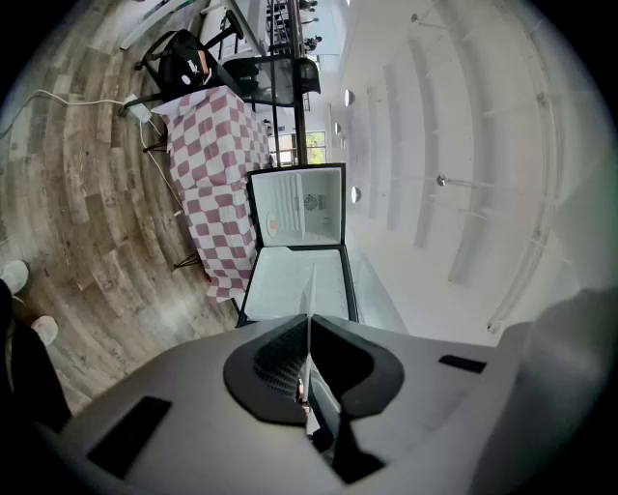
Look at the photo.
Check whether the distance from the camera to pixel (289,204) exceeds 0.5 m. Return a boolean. True
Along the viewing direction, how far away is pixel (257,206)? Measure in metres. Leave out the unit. 0.678
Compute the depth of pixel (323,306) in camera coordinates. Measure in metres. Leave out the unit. 0.517
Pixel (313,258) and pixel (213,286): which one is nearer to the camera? pixel (313,258)
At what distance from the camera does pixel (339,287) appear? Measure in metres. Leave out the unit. 0.568
